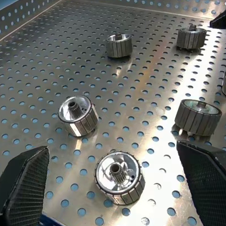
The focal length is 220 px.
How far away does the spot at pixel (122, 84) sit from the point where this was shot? 11.7 in.
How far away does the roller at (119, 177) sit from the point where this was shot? 6.7 in.
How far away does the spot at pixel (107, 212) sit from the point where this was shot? 6.9 in.
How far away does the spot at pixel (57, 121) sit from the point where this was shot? 9.9 in.
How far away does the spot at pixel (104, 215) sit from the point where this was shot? 6.9 in.
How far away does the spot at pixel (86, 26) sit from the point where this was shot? 16.5 in.
